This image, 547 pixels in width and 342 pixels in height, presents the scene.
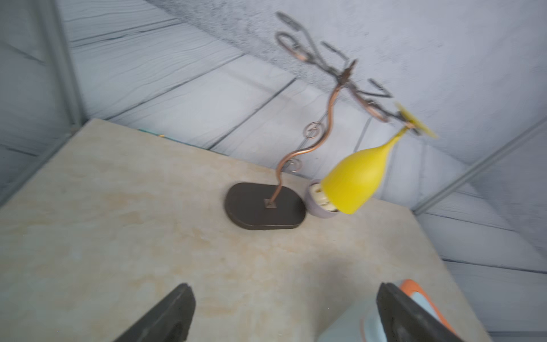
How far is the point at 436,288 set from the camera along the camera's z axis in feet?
1.86

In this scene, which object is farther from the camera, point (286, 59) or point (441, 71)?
point (441, 71)

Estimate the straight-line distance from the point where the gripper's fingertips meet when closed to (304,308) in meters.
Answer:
0.33

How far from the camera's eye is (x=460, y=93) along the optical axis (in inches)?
20.46

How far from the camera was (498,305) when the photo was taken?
0.58 meters

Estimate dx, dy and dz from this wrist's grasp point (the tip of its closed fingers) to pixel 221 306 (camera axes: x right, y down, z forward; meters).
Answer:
(-0.091, 0.146, 0.215)

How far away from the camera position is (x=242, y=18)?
0.35 meters

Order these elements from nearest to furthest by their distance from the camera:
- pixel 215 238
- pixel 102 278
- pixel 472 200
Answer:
pixel 102 278 < pixel 215 238 < pixel 472 200

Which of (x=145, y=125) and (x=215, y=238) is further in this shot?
(x=145, y=125)

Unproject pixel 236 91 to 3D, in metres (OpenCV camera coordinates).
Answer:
(-0.091, -0.174, 0.416)

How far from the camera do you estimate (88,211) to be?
30.9cm

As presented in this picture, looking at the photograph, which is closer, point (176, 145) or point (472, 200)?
point (176, 145)

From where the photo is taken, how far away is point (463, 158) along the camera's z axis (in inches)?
27.21

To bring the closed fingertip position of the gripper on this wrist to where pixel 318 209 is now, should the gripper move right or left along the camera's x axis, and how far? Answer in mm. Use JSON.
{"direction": "right", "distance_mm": 102}

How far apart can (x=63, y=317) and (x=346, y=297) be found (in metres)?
0.46

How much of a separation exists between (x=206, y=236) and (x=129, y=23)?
0.38 m

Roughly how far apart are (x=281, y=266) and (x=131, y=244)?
0.888 feet

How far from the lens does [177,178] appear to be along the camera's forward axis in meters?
0.42

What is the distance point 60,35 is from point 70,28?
0.070 ft

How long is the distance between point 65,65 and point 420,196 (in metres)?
1.13

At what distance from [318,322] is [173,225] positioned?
0.32 meters

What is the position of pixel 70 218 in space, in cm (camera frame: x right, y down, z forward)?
(-31.9, 5.9, 29.3)

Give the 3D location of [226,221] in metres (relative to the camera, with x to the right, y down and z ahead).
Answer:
(-0.108, 0.089, 0.407)

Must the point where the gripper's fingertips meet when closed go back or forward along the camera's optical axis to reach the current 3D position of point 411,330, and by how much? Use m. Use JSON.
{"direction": "back", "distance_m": 0.026}

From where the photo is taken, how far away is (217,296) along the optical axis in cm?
31.6

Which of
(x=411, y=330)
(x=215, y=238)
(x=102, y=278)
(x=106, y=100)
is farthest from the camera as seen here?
(x=106, y=100)

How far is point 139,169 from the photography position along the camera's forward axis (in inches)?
15.54
